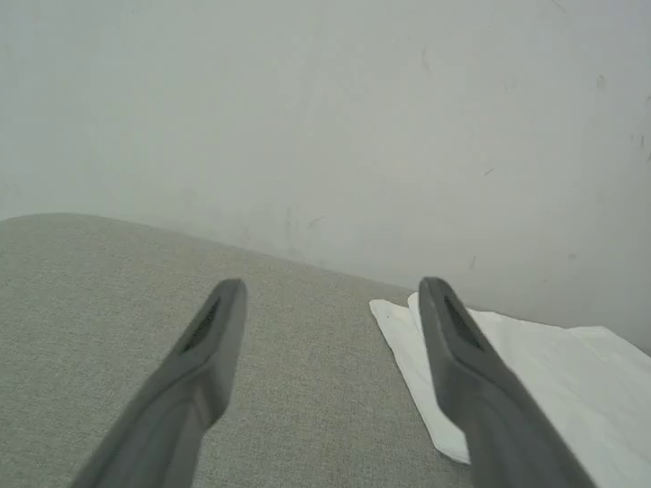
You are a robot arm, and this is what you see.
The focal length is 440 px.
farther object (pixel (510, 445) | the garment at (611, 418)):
The garment at (611, 418)
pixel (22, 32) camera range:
51.5 cm
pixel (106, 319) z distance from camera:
33.2 cm
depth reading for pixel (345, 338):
36.2 cm
